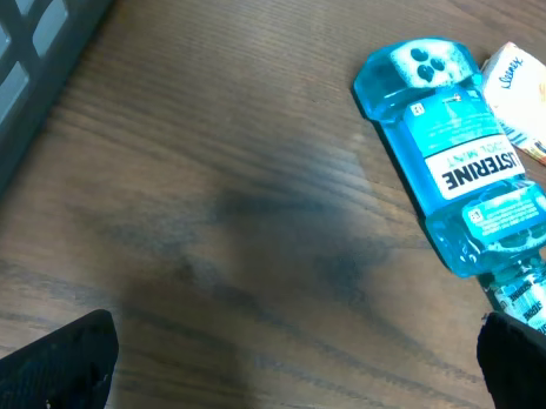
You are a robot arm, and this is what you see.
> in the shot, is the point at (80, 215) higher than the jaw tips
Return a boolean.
True
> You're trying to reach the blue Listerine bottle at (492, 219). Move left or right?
Right
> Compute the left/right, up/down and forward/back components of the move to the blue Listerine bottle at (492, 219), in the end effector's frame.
9.9 centimeters to the right, 2.0 centimeters down, 9.5 centimeters forward
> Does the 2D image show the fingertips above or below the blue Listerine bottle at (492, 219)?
Below
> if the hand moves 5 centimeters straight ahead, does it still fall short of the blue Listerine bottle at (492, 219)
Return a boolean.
True
